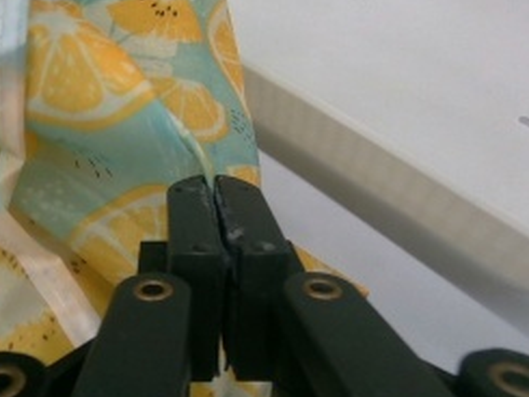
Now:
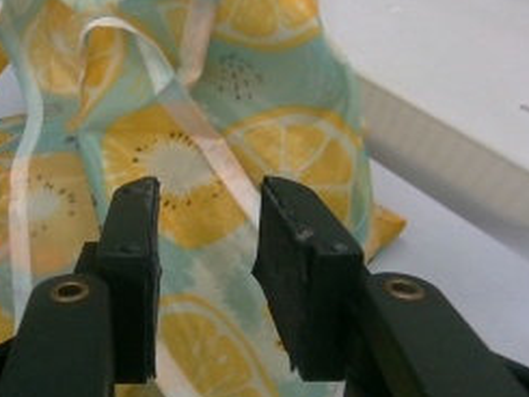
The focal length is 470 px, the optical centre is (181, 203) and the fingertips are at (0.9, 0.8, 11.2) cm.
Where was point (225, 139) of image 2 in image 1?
[66, 253]
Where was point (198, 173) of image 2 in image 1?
[25, 305]
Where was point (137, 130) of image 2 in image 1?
out of view
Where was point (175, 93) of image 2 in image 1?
out of view
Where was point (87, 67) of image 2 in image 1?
out of view
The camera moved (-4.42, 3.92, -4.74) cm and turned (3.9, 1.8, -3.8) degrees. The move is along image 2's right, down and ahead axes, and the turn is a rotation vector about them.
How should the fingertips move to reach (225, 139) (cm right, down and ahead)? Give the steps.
In image 1: (66, 253)
Lens distortion: small
With the camera's turn undone = (66, 253) rotated by (-3.9, -1.8, 3.8) degrees = (45, 278)
Parallax in x = 45 - 225 = -180 px
Pixels from centre = 45 - 181 = -136 px
Depth = (focal length * move right - pixels from centre * move ahead) / parallax = (470 * (-4.42) - (-136) * (-4.74)) / (-180) = (-2077.4 - 644.64) / (-180) = -2722.04 / (-180) = 15.1 cm
Right of the camera = (x - centre x) * depth / focal length = (225 - 181) * 15.1 / 470 = 1.4 cm
Down from the camera = (y - centre y) * depth / focal length = (139 - 203) * 15.1 / 470 = -2.1 cm
Offset = (right, down, depth) - fingertips = (1.4, -2.1, 15.1) - (0.9, 0.8, 11.2) = (0.5, -2.9, 3.9) cm
Between the fingers? no
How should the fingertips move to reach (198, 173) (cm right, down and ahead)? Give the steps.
In image 1: (25, 305)
Lens distortion: small
With the camera's turn undone = (25, 305) rotated by (-3.9, -1.8, 3.8) degrees = (-2, 329)
Parallax in x = -2 - 198 = -200 px
Pixels from centre = -2 - 181 = -183 px
Depth = (focal length * move right - pixels from centre * move ahead) / parallax = (470 * (-4.42) - (-183) * (-4.74)) / (-200) = (-2077.4 - 867.42) / (-200) = -2944.82 / (-200) = 14.7 cm
Right of the camera = (x - centre x) * depth / focal length = (198 - 181) * 14.7 / 470 = 0.5 cm
Down from the camera = (y - centre y) * depth / focal length = (173 - 203) * 14.7 / 470 = -0.9 cm
Offset = (right, down, depth) - fingertips = (0.5, -0.9, 14.7) - (0.9, 0.8, 11.2) = (-0.4, -1.7, 3.5) cm
Between the fingers? no
